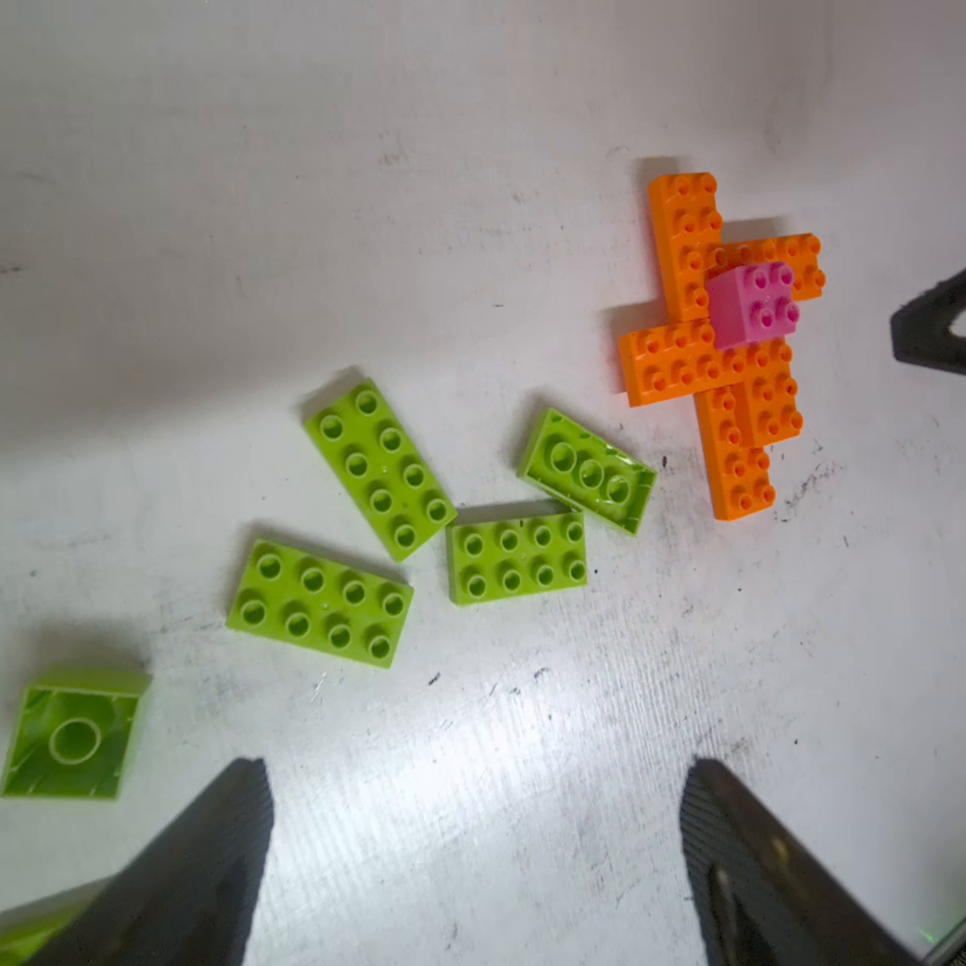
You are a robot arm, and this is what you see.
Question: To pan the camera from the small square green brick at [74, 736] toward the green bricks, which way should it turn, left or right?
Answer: right

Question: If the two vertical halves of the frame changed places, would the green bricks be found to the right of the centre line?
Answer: yes

